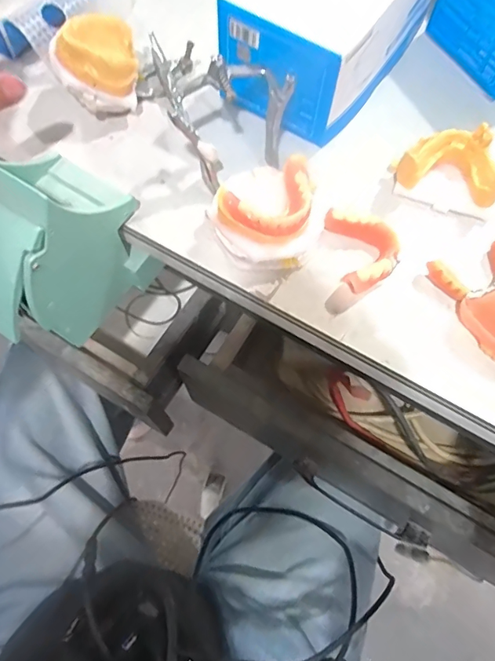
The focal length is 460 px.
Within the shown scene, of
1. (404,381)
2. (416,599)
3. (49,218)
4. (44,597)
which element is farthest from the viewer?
(416,599)

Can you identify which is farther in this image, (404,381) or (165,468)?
(165,468)

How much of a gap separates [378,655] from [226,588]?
0.69m

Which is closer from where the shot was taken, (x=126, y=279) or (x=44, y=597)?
(x=126, y=279)

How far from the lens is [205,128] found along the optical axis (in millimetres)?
377

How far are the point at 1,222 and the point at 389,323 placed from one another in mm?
250

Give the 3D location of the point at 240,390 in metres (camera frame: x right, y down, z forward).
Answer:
(-0.006, 0.050, 0.389)

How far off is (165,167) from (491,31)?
0.909 feet

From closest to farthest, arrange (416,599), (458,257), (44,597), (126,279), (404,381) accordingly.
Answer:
(404,381) < (458,257) < (126,279) < (44,597) < (416,599)

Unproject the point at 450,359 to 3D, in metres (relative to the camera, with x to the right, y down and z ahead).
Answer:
(0.131, 0.019, 0.300)

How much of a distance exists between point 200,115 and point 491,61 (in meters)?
0.24

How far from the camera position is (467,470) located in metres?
0.43

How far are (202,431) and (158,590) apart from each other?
2.119 feet

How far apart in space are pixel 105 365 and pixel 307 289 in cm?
19.3

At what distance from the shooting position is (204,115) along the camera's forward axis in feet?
1.26

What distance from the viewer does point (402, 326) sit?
31.1 cm

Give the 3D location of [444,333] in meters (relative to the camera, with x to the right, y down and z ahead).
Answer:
(0.131, 0.002, 0.309)

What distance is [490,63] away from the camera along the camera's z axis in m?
0.37

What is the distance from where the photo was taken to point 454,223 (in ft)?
1.12

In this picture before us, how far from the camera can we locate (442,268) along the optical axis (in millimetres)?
310

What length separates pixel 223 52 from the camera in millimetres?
344

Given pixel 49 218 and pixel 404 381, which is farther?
pixel 404 381

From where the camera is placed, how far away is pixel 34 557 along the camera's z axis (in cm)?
46.8
